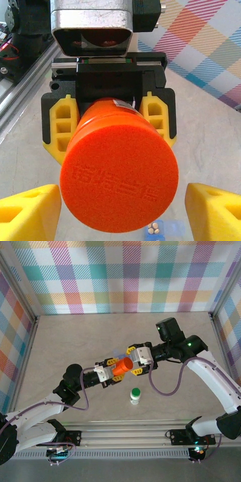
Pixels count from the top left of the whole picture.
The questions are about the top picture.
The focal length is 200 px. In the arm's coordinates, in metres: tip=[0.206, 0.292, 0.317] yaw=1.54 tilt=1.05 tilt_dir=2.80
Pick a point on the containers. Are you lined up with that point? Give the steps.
Containers: pixel (171, 228)
Spot straight below the gripper: (122, 195)
Offset right in the image ~ 0.278 m
Offset up in the image ~ -0.012 m
Image right, in the arm's axes = (cos(yaw), sin(yaw)) = (cos(1.54), sin(1.54)) = (0.031, 1.000)
Image up, in the arm's axes = (-sin(yaw), cos(yaw)) = (-1.000, 0.031)
Move = offset right * image right + offset up * image up = 0.278 * (0.031, 1.000) + (-0.012) * (-1.000, 0.031) = (0.021, 0.278) m
Goal = tip + move = (0.206, 0.292) + (0.021, 0.278) = (0.227, 0.570) m
Distance to move = sqrt(0.021**2 + 0.278**2) = 0.279 m
Lined up (within 0.02 m)? 0.279 >= 0.02, so no
